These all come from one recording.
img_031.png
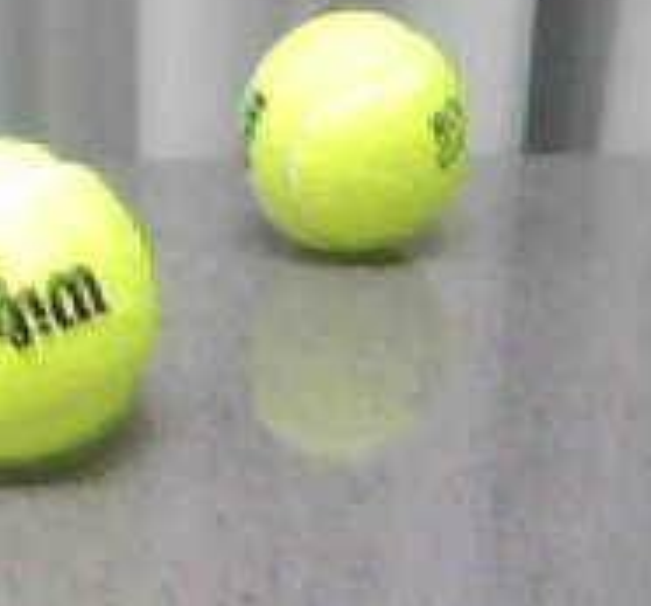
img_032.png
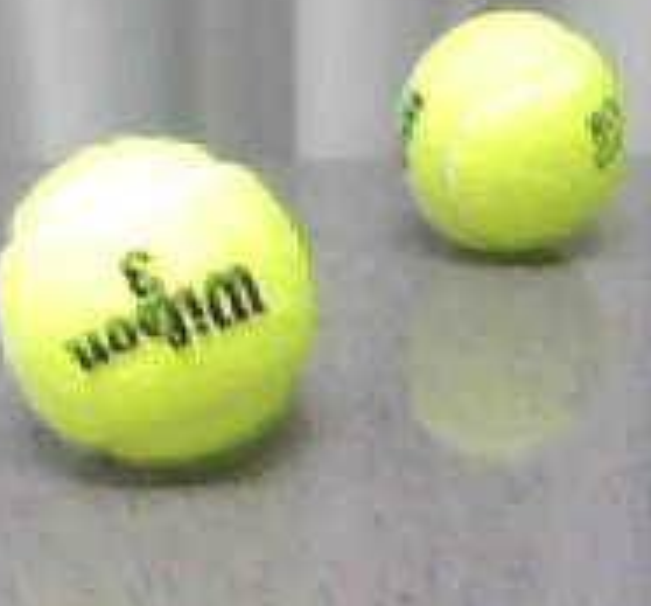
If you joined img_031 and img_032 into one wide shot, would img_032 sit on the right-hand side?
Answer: no
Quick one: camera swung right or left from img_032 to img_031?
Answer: right
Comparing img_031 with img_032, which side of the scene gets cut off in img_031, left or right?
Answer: left
